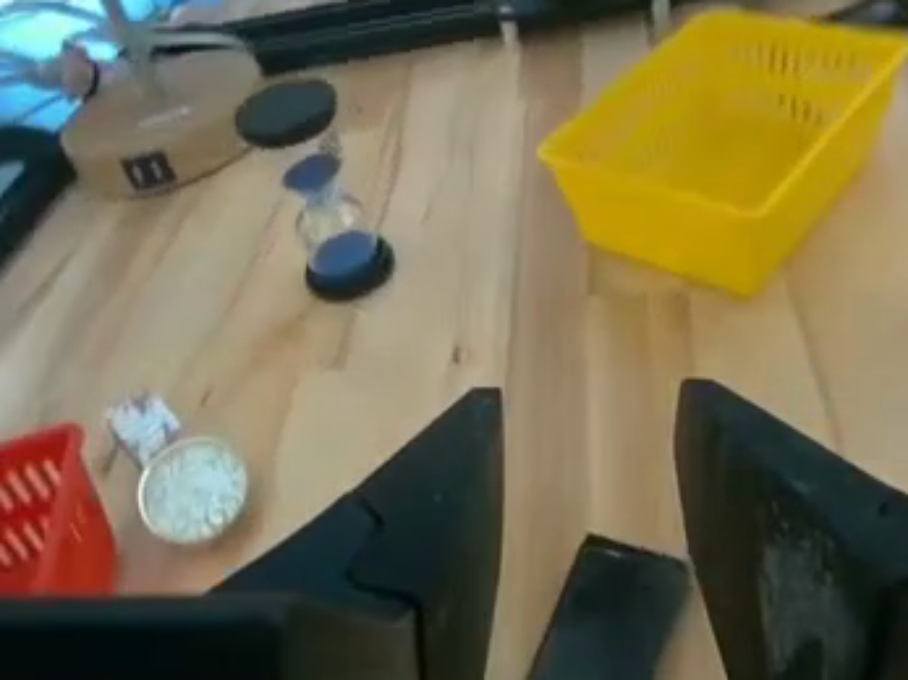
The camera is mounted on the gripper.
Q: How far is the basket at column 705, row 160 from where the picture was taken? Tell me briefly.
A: Maybe 449 mm.
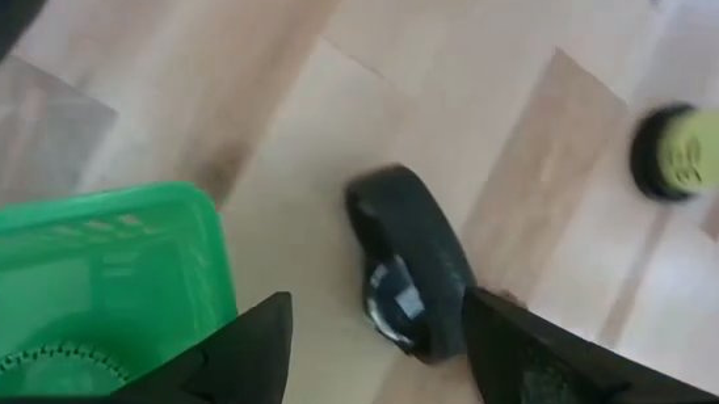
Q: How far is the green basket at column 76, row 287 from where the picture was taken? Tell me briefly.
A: Maybe 135 mm.
